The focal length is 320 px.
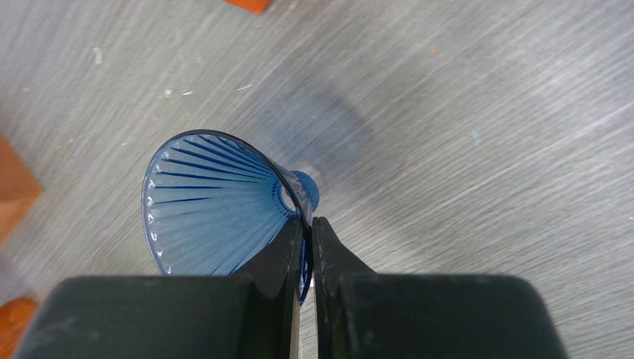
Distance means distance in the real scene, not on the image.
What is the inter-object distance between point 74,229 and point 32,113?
11.8 centimetres

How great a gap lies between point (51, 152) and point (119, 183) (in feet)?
0.28

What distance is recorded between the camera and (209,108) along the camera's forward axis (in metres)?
0.23

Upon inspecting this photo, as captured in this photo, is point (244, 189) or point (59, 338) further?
point (244, 189)

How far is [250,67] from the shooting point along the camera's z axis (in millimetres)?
215

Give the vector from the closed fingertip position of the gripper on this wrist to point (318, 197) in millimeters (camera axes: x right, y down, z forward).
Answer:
(6, -8, 69)

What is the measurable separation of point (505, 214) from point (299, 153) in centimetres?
13.2

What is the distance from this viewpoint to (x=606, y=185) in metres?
0.17

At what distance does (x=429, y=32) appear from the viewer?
0.17 meters

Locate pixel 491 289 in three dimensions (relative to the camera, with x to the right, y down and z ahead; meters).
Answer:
(0.018, 0.011, 0.033)

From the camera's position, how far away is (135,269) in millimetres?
313

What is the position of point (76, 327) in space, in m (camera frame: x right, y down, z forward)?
(-0.023, 0.014, 0.031)

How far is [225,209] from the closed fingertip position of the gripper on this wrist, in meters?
0.06

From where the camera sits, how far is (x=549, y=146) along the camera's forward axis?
0.559 ft

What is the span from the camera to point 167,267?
167mm

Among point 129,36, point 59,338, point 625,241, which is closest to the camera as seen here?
point 59,338

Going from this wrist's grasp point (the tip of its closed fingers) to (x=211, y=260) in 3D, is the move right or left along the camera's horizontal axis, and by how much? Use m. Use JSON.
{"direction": "left", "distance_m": 0.052}

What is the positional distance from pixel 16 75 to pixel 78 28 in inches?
3.85

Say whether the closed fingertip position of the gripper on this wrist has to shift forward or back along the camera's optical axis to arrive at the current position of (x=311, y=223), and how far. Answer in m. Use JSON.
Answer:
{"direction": "back", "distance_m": 0.018}

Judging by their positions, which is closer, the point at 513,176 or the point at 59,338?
the point at 59,338

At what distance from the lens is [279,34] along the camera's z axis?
0.20 m

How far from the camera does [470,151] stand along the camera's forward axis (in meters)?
0.18

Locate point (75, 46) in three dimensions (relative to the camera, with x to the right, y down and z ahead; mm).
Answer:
(-193, -112, 261)

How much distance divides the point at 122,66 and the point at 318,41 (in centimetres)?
16.2

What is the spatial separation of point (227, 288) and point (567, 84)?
196 mm

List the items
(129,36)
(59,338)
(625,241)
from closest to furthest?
(59,338) → (625,241) → (129,36)

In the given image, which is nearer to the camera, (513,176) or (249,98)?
(513,176)
